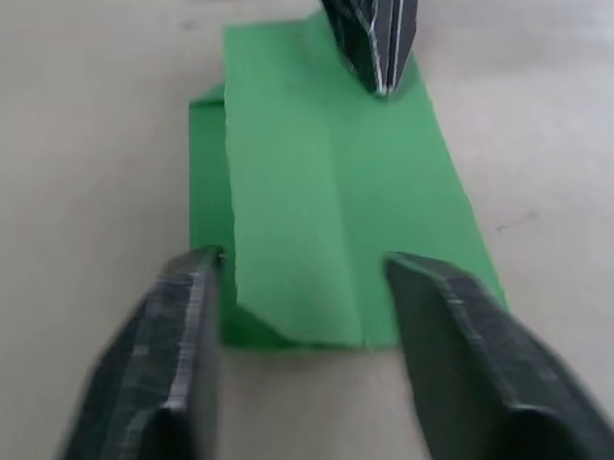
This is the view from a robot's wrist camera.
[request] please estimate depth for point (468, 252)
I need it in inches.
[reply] 5.0 in.
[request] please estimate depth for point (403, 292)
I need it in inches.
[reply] 3.8 in.
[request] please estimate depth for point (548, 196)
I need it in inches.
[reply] 5.6 in.
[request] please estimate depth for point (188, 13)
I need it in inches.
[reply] 6.4 in.
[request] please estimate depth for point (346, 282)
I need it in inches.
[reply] 4.6 in.
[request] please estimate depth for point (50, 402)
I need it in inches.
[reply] 3.7 in.
